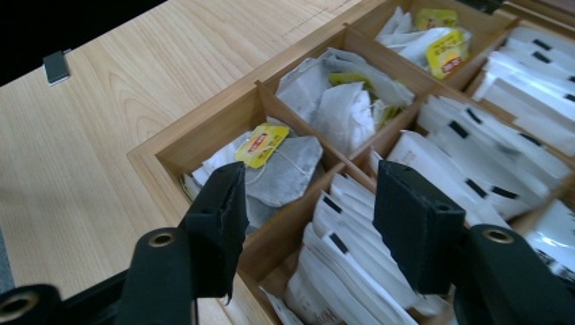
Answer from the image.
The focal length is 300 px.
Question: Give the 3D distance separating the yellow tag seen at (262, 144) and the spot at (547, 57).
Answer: 6.6 inches

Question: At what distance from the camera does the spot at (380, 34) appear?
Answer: 8.0 inches

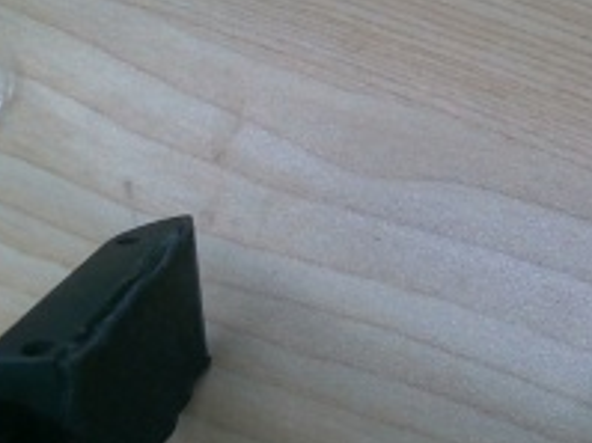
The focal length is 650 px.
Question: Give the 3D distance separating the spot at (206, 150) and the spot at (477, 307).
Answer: 2.3 inches

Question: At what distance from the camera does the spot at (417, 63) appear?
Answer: 5.1 inches

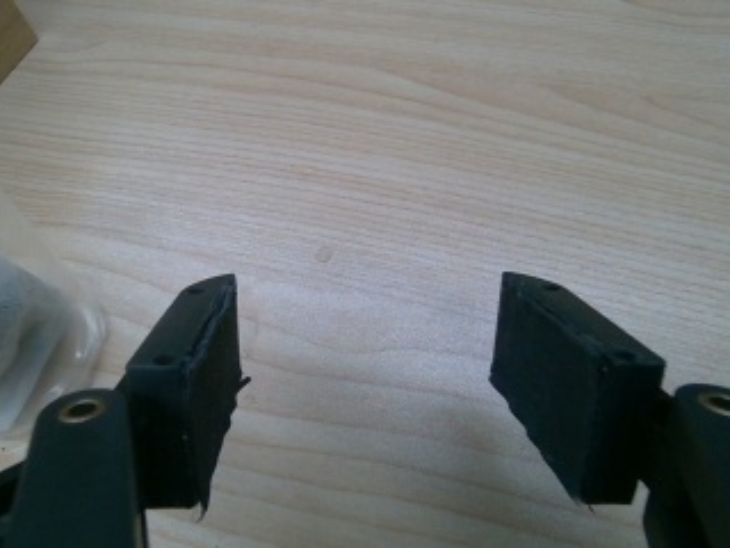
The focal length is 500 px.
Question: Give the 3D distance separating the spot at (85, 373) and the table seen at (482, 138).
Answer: 5.7 inches

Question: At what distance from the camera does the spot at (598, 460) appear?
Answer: 2.9 inches

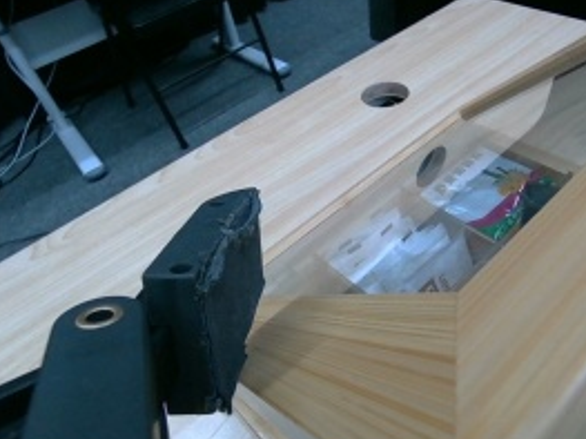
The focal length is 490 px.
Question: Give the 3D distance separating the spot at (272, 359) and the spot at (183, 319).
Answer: 1.6 inches

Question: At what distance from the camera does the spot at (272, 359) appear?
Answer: 4.7 inches

